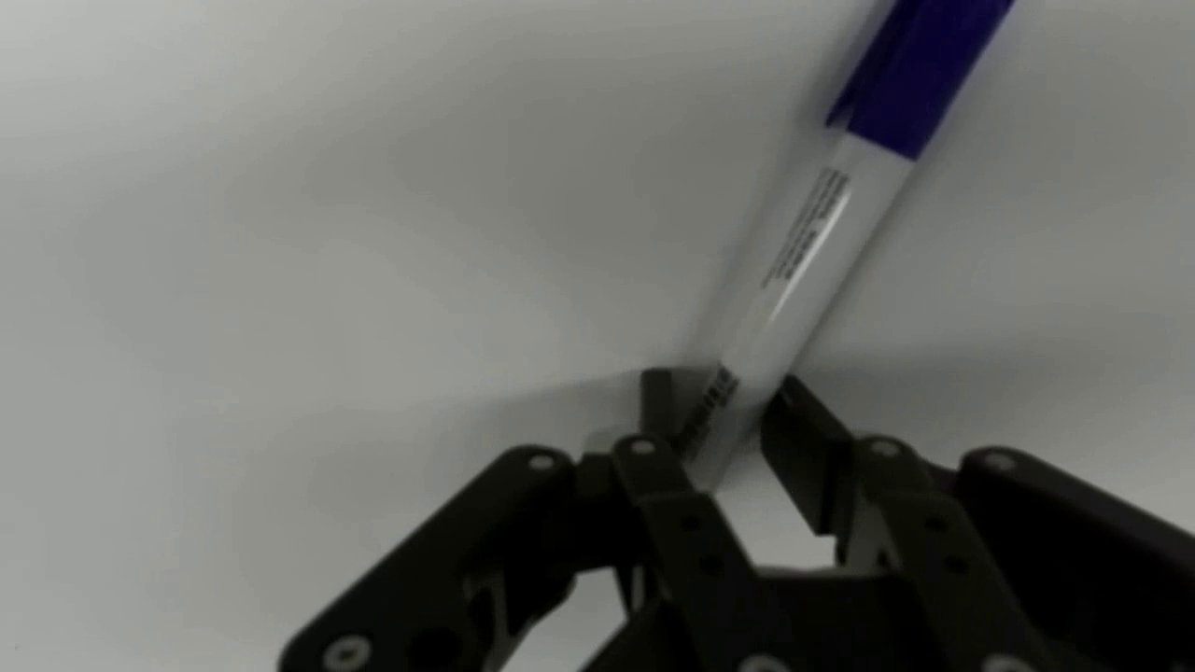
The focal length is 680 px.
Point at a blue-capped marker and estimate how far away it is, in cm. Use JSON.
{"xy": [935, 34], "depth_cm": 12.3}
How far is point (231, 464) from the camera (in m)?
0.179
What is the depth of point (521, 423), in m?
0.174
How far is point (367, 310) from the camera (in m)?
0.161
